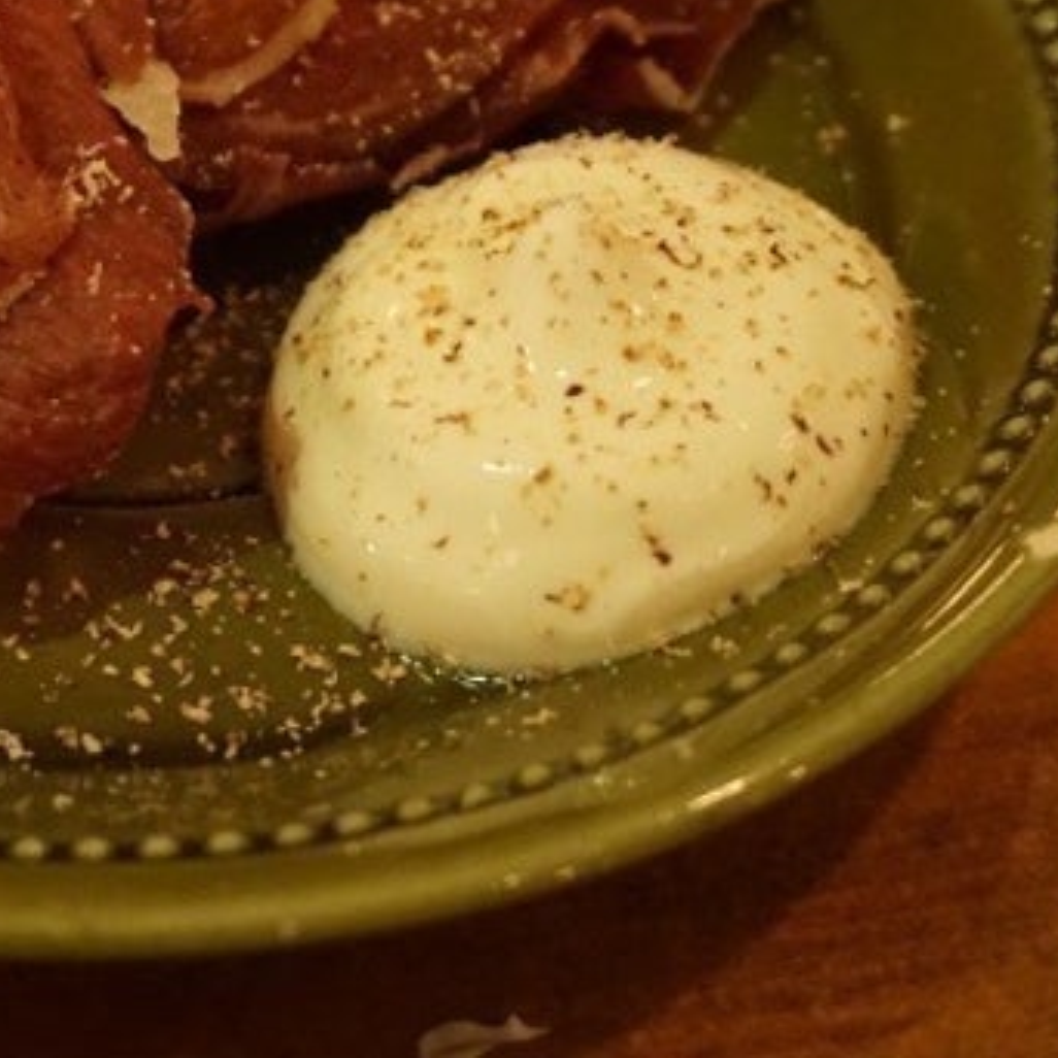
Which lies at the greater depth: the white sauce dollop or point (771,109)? That would be point (771,109).
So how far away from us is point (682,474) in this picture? The depth is 26.0cm.
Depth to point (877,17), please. Somewhere near 31.3cm.
